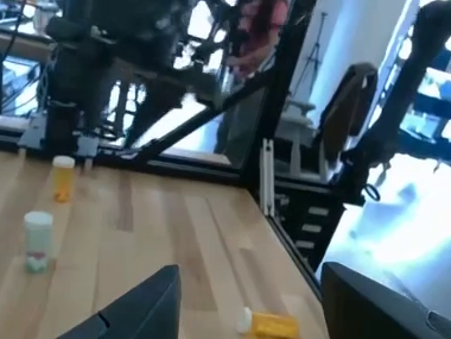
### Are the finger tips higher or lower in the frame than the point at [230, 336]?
higher

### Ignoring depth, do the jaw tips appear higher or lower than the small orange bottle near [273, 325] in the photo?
higher

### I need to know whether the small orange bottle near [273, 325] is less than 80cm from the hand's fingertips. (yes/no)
yes

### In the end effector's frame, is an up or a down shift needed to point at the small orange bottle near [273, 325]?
down

